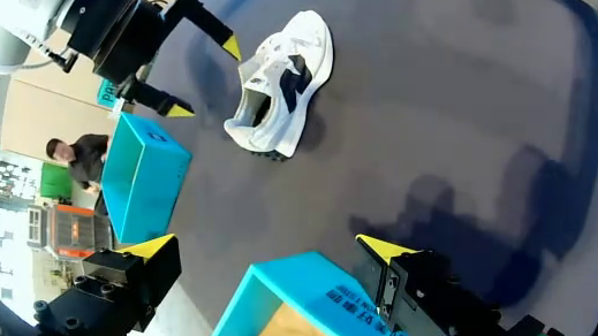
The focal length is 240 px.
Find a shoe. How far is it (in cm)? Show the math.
Location: (290, 66)
Endpoints: (243, 63), (313, 96)
Apparent size = √((313 - 243)² + (96 - 63)²) = 77 px
Physical size ≈ 13.1 cm
Distance from the camera = focal length × physical size / apparent size = 240 × 13.1 / 77 = 40.8 cm
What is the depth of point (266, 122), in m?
0.370
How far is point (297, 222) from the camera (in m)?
0.390
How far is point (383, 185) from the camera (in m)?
0.315
